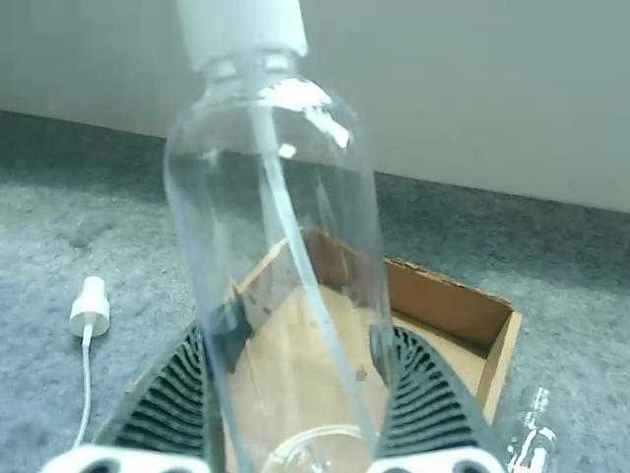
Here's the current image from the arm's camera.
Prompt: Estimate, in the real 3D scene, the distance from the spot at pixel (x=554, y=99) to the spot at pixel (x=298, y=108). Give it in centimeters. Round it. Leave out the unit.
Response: 32

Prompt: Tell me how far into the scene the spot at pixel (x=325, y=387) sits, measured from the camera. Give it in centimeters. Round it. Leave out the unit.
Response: 12

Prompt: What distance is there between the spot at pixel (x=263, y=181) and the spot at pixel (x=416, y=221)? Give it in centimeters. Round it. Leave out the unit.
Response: 28

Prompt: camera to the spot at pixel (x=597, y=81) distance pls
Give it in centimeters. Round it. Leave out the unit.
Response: 34

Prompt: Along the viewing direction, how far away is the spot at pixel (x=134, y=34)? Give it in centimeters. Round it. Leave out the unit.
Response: 43

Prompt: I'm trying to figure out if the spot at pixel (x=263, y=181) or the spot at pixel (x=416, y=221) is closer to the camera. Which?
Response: spot at pixel (x=263, y=181)

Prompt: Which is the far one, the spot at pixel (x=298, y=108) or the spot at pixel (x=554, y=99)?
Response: spot at pixel (x=554, y=99)

